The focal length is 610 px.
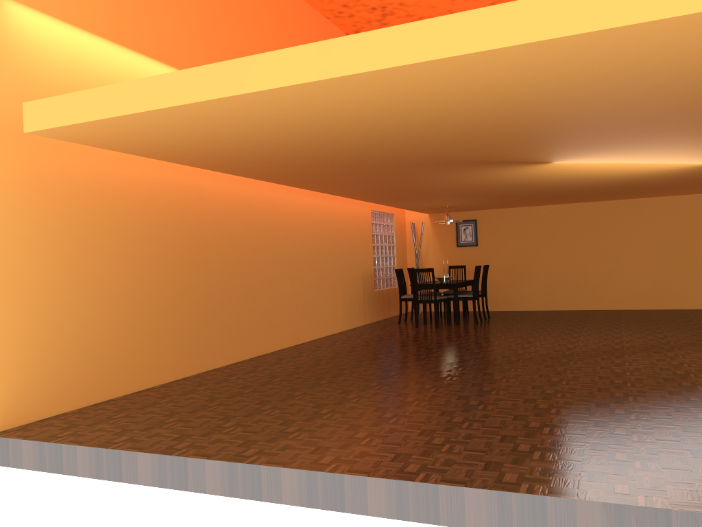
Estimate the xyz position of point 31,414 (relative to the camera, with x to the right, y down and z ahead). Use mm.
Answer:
(-2009, 948, 3828)

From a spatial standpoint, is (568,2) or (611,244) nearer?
(568,2)

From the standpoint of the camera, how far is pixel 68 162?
4.17 meters

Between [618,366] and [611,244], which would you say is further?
[611,244]

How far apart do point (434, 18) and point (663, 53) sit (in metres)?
0.95

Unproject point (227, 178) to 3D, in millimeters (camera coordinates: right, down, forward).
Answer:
(-1191, -826, 5886)

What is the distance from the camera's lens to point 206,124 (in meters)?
3.37

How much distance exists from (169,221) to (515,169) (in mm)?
3126

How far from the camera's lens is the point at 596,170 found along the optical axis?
5.96m

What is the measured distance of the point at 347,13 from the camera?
7992mm

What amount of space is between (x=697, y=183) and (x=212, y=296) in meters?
6.08

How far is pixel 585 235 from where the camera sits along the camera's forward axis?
381 inches

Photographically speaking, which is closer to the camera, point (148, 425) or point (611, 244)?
point (148, 425)

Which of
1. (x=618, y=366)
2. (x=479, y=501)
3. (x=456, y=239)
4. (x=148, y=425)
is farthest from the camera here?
(x=456, y=239)

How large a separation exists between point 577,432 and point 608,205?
7.28m

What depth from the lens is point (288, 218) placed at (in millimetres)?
6948

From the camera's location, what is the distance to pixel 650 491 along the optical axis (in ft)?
7.55

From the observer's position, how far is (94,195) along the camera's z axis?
4360 millimetres

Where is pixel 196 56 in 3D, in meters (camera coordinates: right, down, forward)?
(-1.40, -1.87, 5.51)

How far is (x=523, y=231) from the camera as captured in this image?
10.1 m

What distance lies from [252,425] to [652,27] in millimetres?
2770

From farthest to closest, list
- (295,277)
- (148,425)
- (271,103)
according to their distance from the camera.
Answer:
(295,277) → (148,425) → (271,103)

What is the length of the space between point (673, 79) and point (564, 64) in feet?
2.27
